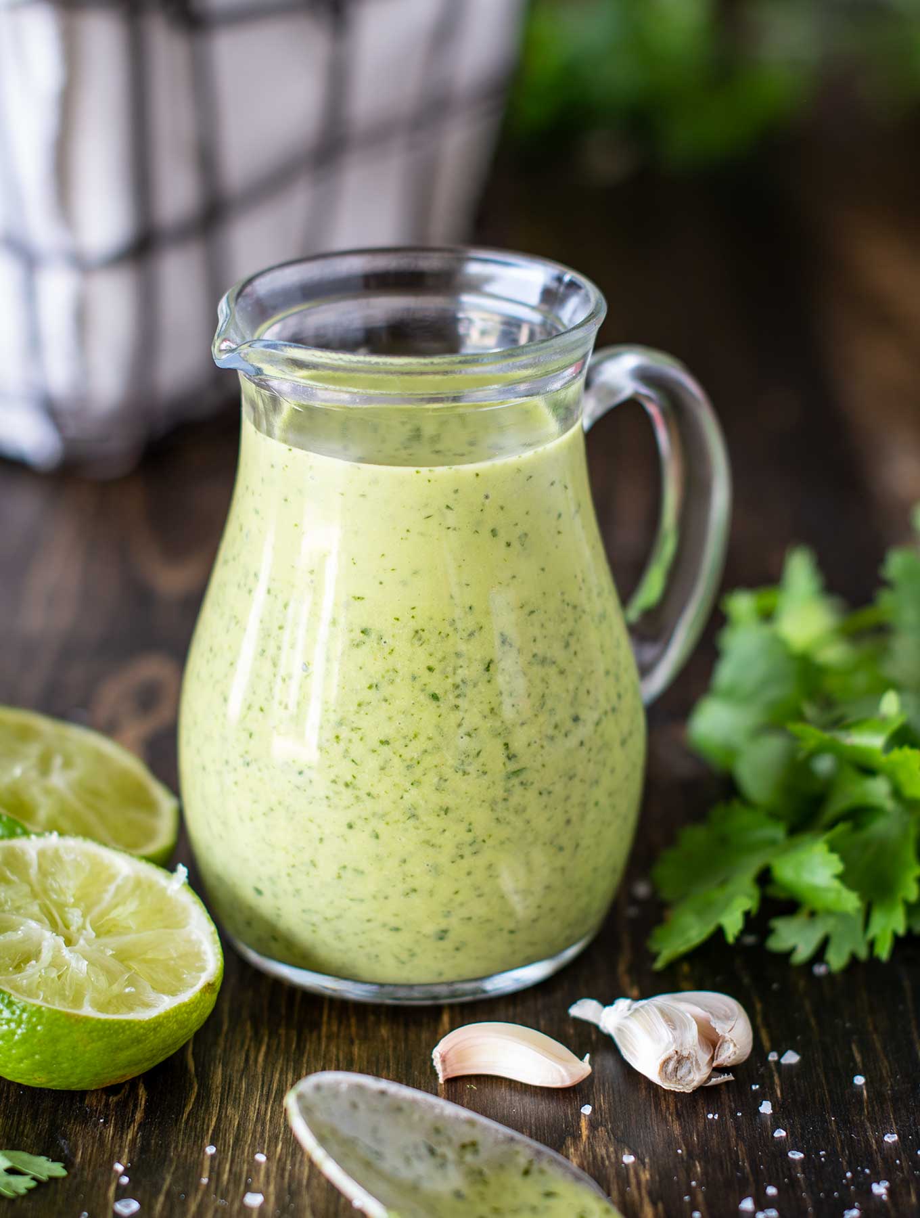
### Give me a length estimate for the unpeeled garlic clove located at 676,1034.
30 millimeters.

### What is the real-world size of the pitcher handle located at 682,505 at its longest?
62 millimeters.

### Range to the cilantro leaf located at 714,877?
391 millimeters.

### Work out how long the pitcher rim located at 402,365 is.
61 millimeters.

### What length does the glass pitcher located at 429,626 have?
122 millimeters.

